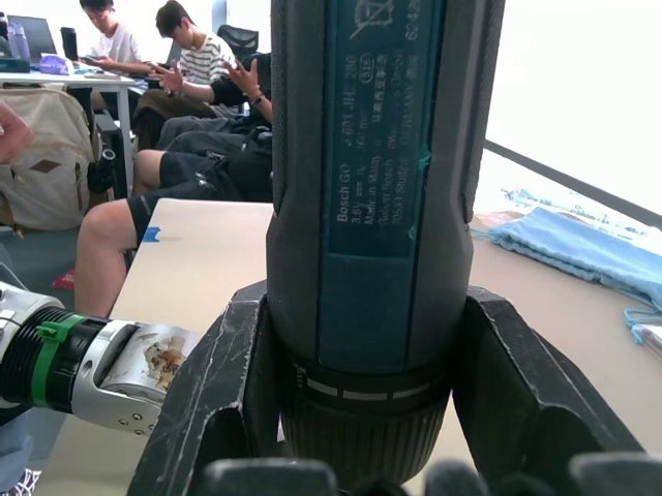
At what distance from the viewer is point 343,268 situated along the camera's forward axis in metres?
0.064

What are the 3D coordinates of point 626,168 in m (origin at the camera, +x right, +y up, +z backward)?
(0.625, 0.161, -0.863)

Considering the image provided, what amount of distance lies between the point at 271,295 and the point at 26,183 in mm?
1339

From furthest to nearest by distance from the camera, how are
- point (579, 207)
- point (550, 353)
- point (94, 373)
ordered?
point (579, 207) > point (94, 373) > point (550, 353)

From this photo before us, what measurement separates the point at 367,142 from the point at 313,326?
0.032 metres

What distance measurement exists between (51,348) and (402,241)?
228 millimetres

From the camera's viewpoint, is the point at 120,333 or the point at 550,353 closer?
the point at 550,353

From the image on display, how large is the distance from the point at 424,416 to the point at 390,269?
3.3 cm

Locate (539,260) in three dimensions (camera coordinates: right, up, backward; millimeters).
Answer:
(309, -24, -609)

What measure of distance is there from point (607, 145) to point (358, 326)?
106.8 cm

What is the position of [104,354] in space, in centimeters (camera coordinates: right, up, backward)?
(-12.3, -6.0, -21.9)

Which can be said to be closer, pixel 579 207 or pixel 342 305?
pixel 342 305

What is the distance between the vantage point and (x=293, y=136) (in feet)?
0.204

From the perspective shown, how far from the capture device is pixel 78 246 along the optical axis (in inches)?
43.41

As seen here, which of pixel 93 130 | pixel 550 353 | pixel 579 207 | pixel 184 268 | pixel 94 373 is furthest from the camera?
pixel 93 130

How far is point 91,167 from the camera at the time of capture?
1193mm

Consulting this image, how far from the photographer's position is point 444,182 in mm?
61

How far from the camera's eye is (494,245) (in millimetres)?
641

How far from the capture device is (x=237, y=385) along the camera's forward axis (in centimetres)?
5.9

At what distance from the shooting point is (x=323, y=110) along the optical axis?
59mm

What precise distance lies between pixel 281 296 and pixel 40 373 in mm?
210

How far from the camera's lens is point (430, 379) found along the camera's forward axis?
0.074 m

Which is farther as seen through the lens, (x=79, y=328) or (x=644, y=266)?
(x=644, y=266)
